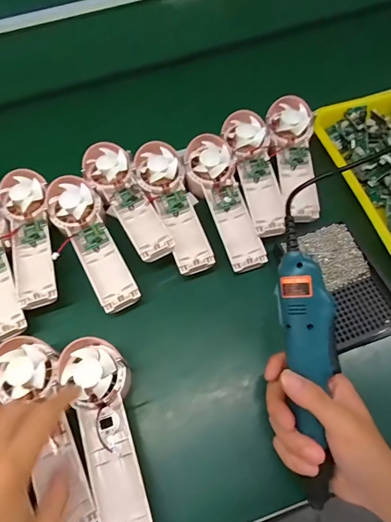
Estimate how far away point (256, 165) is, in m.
0.435
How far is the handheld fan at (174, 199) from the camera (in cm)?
43.5
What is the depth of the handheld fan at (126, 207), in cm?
43.8
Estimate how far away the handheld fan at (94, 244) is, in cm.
41.8
